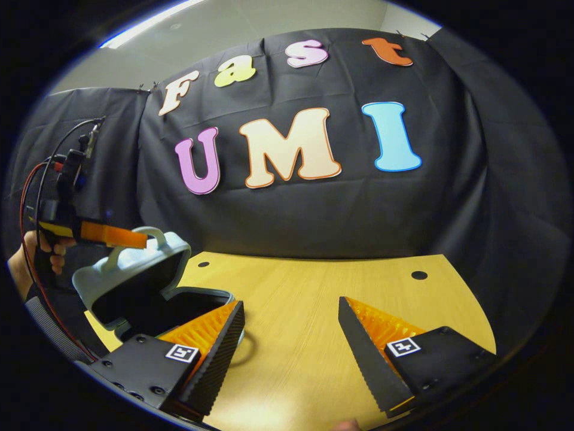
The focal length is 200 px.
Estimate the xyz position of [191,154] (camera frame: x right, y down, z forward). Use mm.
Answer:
(-459, -333, 794)

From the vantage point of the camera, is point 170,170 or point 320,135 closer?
point 320,135

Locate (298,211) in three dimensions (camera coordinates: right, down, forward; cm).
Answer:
(4.2, -1.7, 72.3)

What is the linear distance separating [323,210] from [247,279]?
39.8 centimetres

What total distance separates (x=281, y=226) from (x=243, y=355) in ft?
1.79

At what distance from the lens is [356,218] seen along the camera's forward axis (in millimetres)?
662

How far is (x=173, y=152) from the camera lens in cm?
83.3

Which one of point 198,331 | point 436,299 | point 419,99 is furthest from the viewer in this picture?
point 419,99

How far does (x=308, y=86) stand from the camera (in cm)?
62.3

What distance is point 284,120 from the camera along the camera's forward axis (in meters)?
0.67

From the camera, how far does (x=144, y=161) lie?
0.90 meters

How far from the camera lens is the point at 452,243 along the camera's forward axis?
0.57 m

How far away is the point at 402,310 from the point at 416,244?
0.37 metres

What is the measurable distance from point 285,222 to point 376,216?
1.146 feet

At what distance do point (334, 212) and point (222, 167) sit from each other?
0.51 metres

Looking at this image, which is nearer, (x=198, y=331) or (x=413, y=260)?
(x=198, y=331)

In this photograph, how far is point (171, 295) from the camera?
44.8 centimetres

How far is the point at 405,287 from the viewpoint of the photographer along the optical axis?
448 mm

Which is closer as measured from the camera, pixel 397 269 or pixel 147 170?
pixel 397 269

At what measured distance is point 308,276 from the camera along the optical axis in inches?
24.36

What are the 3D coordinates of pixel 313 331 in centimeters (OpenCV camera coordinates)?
(6.1, 30.0, 36.1)

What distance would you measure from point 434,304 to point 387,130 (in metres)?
0.66

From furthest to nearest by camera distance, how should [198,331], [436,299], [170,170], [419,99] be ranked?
[170,170]
[419,99]
[436,299]
[198,331]
